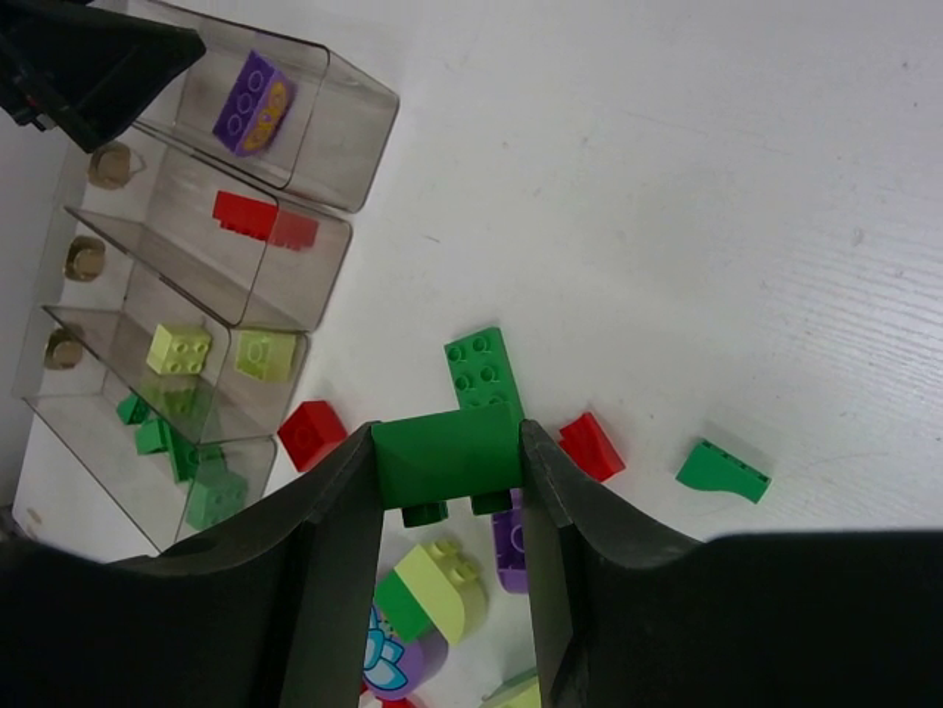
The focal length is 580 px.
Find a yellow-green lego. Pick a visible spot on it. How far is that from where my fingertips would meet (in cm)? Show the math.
Where the fingertips would meet: pixel (453, 433), depth ≈ 14.9 cm
Yellow-green lego: pixel (436, 574), depth ≈ 28.3 cm
Ahead = object depth − fingertip depth = 28.3 − 14.9 = 13.4 cm
Right of the fingertips ≈ -1.3 cm
Down from the fingertips ≈ 8.6 cm
Distance = √(ahead² + right² + down²) = √(13.4² + (-1.3)² + 8.6²) = 16.0 cm
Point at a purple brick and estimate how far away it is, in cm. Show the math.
Pixel: (257, 106)
Edge pixels: (233, 152), (275, 68)
Span in pixels = √((275 − 233)² + (152 − 68)²) = 94 px
True span ≈ 6.1 cm
Distance from the camera = focal length × true span / span in pixels = 580 × 6.1 / 94 = 37.6 cm
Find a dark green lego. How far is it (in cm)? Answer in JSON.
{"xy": [712, 471], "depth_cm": 24.1}
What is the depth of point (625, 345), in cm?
27.4
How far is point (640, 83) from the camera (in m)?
0.27
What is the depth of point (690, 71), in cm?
26.0
